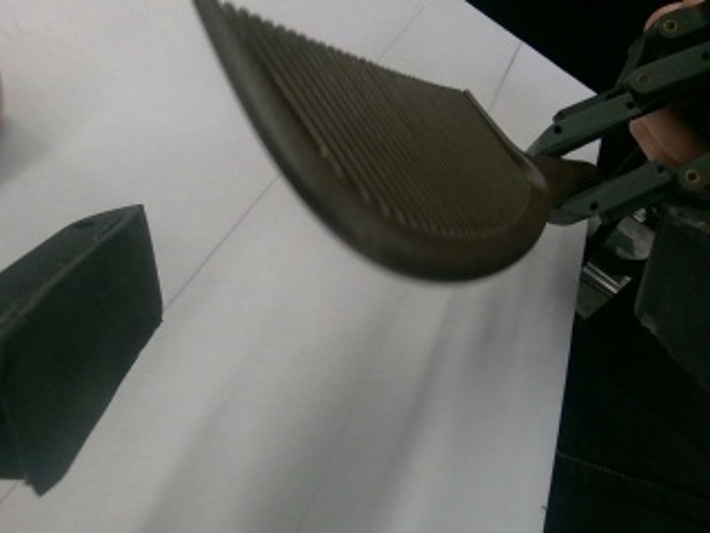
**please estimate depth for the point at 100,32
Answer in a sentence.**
The point at 100,32 is at a depth of 26.3 centimeters.

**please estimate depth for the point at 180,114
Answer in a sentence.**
The point at 180,114 is at a depth of 25.8 centimeters.

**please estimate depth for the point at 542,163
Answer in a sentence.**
The point at 542,163 is at a depth of 16.3 centimeters.

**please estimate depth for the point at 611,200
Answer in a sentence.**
The point at 611,200 is at a depth of 16.5 centimeters.

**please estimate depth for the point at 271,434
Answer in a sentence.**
The point at 271,434 is at a depth of 19.8 centimeters.

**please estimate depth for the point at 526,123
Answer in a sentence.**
The point at 526,123 is at a depth of 39.7 centimeters.

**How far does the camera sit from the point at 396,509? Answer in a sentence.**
The point at 396,509 has a depth from the camera of 20.2 centimeters.

